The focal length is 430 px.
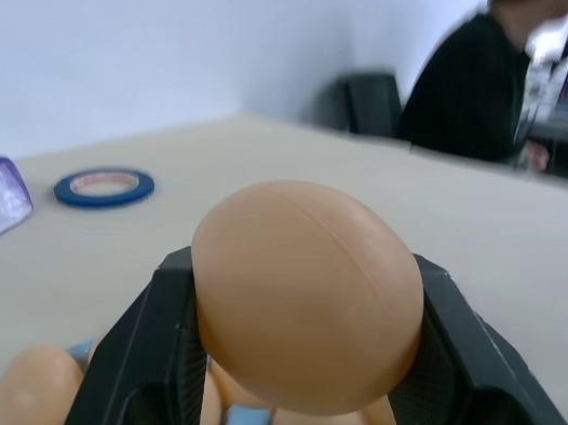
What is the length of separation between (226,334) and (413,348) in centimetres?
3.1

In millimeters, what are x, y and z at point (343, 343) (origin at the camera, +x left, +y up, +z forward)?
(-9, -21, 67)

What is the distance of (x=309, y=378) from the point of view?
6.8 cm

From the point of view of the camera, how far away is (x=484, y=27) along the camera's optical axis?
3.182ft

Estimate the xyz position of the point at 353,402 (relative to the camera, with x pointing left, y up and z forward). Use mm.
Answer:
(-11, -31, 69)

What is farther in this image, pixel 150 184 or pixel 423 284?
pixel 150 184

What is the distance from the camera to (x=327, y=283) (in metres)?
0.07

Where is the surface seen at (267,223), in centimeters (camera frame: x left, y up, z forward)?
(0.3, -0.2, 7.4)

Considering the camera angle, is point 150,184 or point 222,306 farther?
point 150,184

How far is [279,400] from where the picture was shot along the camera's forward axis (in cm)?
7.1

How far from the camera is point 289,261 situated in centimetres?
7.0

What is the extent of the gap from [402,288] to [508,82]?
1.05 metres

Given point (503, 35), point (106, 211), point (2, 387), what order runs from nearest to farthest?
point (2, 387), point (106, 211), point (503, 35)

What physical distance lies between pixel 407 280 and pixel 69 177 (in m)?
0.51

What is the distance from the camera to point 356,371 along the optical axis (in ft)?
0.22

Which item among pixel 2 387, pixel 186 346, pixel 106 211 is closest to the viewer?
pixel 186 346

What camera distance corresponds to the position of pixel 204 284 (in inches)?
2.88

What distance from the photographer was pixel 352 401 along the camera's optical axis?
2.70 inches

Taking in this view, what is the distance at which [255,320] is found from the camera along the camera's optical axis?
69mm

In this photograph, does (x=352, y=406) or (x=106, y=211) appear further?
(x=106, y=211)

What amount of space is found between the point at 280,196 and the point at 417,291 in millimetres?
29
